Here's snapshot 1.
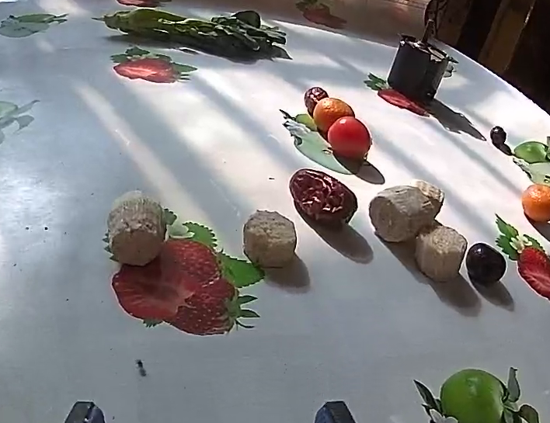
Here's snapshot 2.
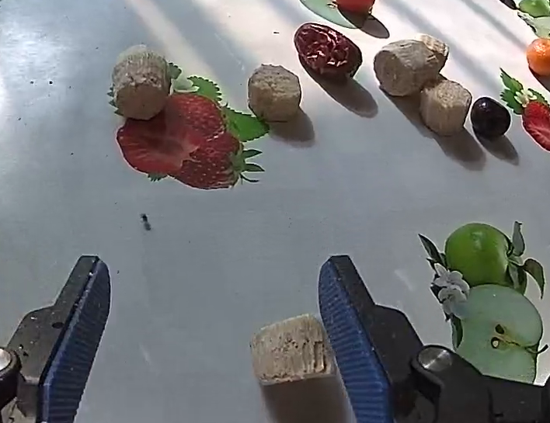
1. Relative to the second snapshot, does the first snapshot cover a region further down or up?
up
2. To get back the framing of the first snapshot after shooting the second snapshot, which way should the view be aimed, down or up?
up
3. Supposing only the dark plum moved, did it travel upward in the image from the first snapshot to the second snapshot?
yes
